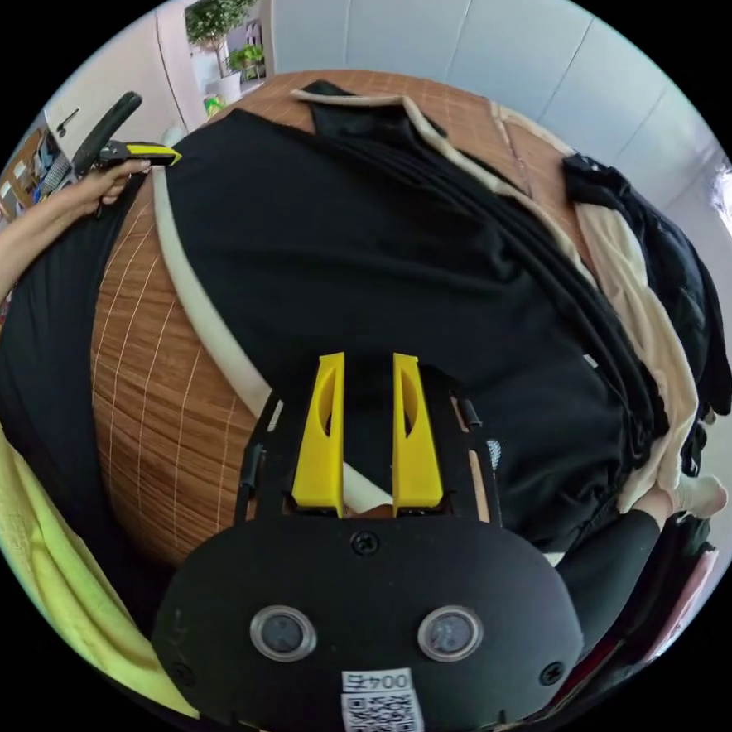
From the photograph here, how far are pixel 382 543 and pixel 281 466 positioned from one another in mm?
40

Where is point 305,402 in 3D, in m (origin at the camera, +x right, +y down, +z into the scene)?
(-0.024, 0.015, 0.092)

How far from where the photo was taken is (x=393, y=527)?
1.85 inches

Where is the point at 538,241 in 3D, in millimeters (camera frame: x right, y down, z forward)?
(212, -155, 214)

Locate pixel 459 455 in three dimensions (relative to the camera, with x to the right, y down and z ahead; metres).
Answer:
(0.031, 0.030, 0.070)

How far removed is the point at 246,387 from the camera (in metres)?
0.169

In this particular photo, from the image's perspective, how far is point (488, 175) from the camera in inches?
9.58

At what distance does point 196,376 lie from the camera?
0.572ft

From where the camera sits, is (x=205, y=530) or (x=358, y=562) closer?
(x=358, y=562)

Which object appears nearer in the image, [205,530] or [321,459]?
[321,459]

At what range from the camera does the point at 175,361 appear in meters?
0.176

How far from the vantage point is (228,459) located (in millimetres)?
165

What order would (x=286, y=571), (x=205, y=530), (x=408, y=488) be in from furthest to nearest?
1. (x=205, y=530)
2. (x=408, y=488)
3. (x=286, y=571)

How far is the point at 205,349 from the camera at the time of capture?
179mm

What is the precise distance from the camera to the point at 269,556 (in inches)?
1.59

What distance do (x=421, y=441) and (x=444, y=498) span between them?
21mm

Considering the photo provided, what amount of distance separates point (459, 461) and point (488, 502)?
0.053 ft

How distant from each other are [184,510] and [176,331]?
6.83 inches

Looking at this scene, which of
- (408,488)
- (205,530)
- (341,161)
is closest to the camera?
(408,488)

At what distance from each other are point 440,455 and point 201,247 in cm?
27.4

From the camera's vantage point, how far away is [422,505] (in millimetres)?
59

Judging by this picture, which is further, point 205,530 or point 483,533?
point 205,530

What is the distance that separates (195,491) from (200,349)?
0.130 meters
